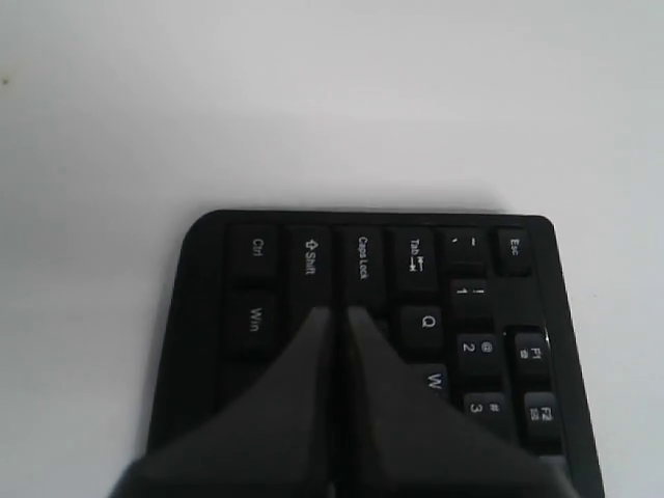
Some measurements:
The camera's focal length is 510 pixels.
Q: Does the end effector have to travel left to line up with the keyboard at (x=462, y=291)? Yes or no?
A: No
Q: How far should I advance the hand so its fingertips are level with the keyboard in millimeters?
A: 60
